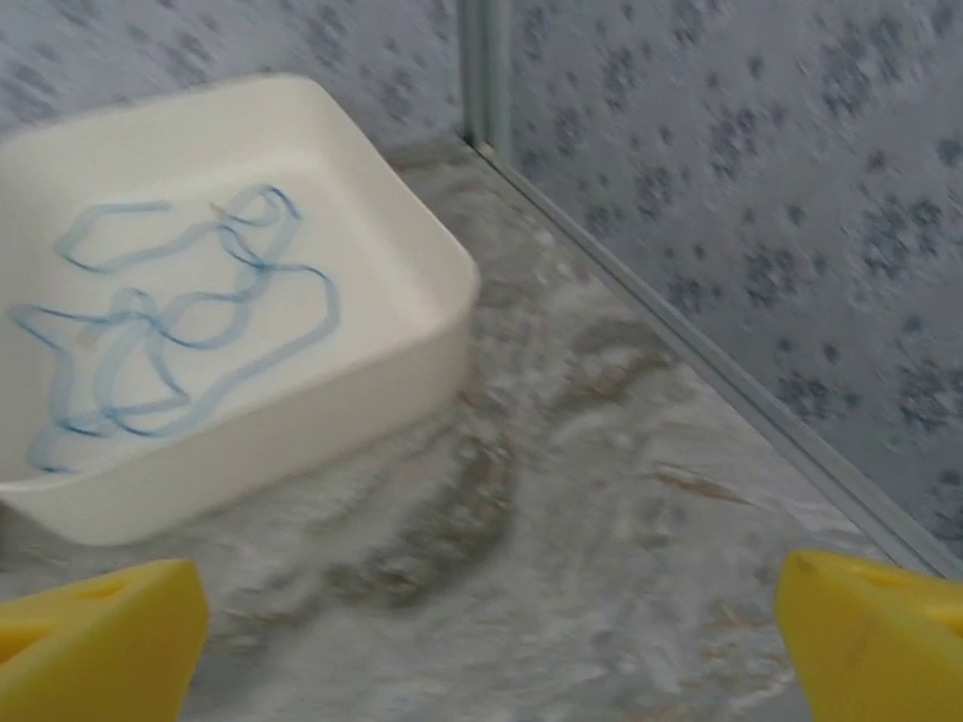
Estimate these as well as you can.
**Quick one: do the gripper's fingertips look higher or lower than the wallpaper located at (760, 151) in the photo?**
In the photo, the gripper's fingertips appear lower than the wallpaper located at (760, 151).

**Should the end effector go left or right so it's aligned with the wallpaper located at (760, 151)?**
To reach the wallpaper located at (760, 151), the hand has to go right.

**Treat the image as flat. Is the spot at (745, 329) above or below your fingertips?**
The spot at (745, 329) appears above the fingertips in the image.

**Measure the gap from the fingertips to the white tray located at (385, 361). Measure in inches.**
The gap between the jaw tips and the white tray is about 7.8 inches.

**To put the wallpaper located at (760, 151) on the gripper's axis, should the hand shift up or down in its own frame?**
To aim directly at the wallpaper located at (760, 151), the end effector must shift, in its own frame, up.

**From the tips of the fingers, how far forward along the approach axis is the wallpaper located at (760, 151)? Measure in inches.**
Along where the gripper points, the separation between its tips and the wallpaper located at (760, 151) is 11.8 inches.

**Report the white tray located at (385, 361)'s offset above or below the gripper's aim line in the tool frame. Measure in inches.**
The gripper's vertical error to the white tray located at (385, 361), expressed in its own frame, is 1.9 inches down.

